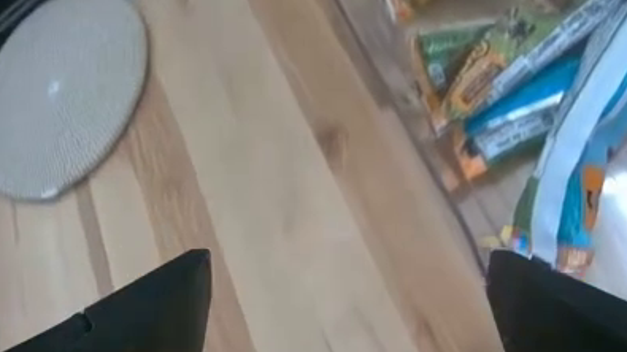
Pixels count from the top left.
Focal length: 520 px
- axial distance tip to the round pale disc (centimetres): 33.5
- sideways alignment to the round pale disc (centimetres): 21.1 left
